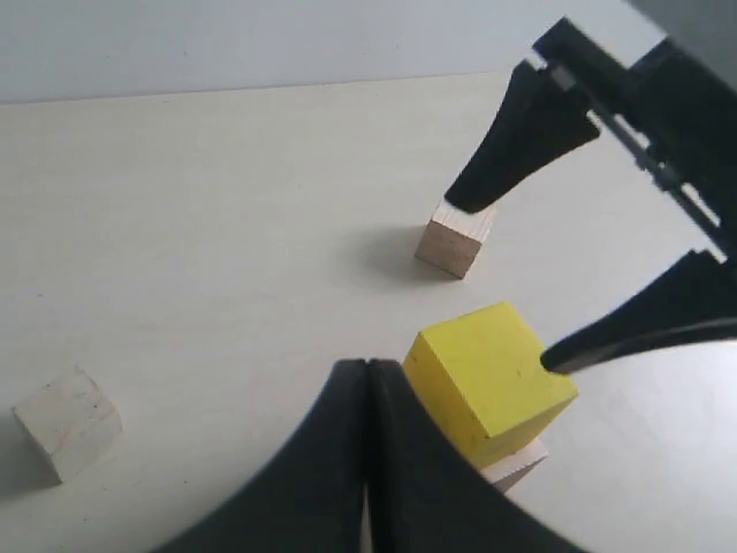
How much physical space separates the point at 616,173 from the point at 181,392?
0.550m

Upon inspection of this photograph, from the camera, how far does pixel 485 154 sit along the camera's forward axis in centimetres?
24.8

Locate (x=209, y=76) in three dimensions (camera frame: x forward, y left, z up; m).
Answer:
(0.612, 0.169, 0.187)

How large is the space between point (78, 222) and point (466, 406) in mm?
356

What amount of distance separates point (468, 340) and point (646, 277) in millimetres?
364

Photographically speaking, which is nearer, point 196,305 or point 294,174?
point 196,305

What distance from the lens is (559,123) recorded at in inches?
9.23

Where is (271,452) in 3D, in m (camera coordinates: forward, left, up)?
(0.369, 0.062, -0.130)

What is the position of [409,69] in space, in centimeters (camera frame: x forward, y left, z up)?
(72.0, -5.5, 22.9)

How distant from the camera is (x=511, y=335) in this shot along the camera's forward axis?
29.3cm

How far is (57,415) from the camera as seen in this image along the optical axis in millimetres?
317

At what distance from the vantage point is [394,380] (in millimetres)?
104

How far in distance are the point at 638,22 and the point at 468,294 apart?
22.67 inches

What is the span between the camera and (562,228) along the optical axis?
0.589 meters

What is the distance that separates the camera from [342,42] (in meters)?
0.648

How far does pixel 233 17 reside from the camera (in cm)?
57.1

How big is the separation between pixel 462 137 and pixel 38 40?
43.6cm

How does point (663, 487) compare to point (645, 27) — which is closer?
point (663, 487)

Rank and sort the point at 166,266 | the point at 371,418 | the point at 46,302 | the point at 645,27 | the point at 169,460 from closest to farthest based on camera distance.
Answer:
1. the point at 371,418
2. the point at 169,460
3. the point at 46,302
4. the point at 166,266
5. the point at 645,27

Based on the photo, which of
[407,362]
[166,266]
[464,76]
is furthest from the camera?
[464,76]

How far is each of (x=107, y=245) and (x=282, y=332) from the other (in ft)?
0.514

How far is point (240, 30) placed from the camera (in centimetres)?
58.5
